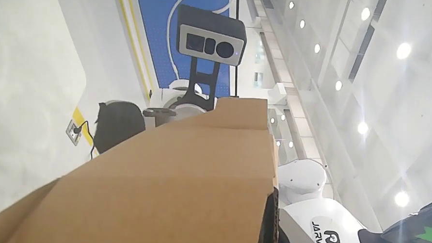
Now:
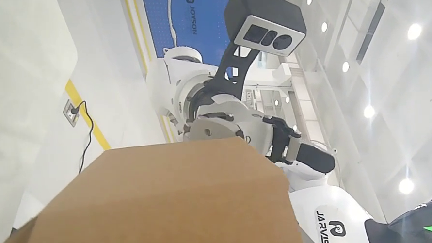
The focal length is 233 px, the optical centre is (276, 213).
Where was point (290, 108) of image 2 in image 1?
[285, 125]
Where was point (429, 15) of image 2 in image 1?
[417, 34]
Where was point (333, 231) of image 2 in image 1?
[328, 240]
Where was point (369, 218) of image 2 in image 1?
[362, 228]
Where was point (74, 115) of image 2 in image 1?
[76, 135]
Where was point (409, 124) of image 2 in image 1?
[402, 138]
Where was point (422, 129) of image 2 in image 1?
[415, 143]
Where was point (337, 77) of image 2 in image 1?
[330, 95]
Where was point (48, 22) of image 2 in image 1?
[59, 49]
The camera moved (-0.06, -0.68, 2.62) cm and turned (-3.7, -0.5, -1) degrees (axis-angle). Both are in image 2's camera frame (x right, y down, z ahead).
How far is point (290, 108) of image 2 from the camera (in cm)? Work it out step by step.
Match in image 1: (285, 125)
Lens distortion: small
Corrected for the turn = (285, 125) rotated by (3.7, 0.5, 1) degrees = (289, 108)
Shift in x = 289 − 290 = -1 px, too small to triangulate
Depth by eye ≈ 649.3 cm
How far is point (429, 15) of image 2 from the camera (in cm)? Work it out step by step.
Match in image 1: (417, 34)
Lens distortion: too large to triangulate
Depth by eye ≈ 357.3 cm
